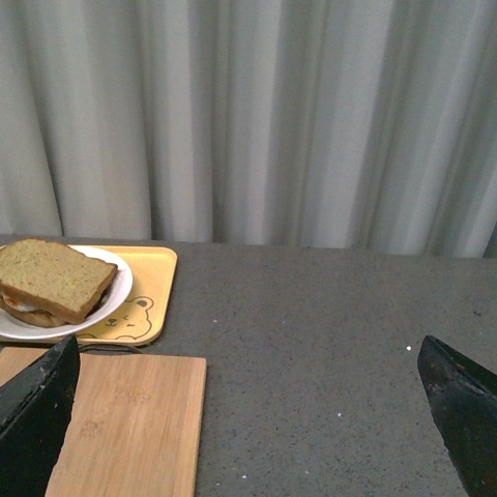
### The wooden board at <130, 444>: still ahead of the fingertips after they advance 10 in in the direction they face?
Nope.

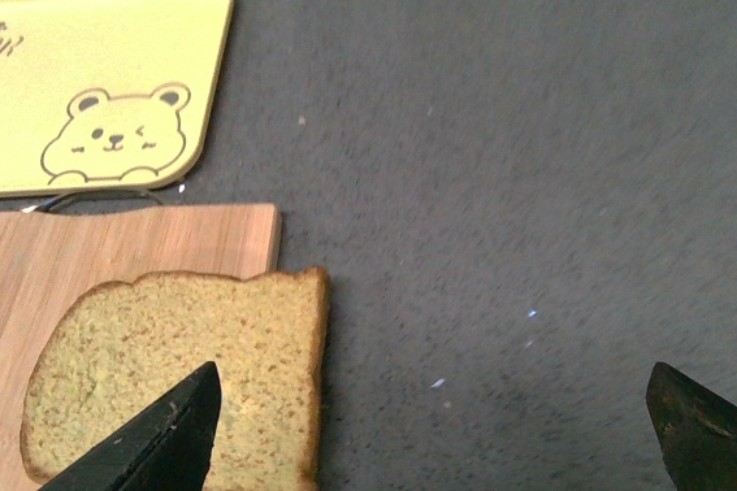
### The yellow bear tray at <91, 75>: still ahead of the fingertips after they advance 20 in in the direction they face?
Nope.

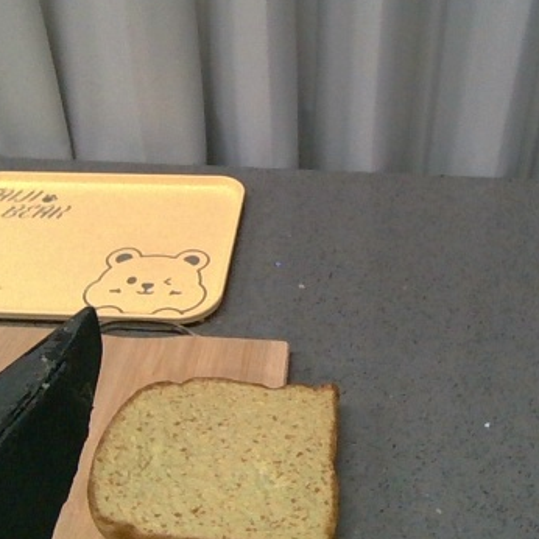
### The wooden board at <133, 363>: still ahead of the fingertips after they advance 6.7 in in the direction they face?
Yep.

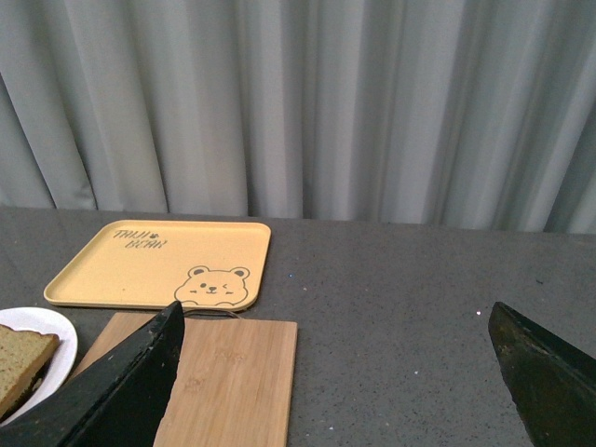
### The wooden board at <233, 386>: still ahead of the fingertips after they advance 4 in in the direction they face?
Yep.

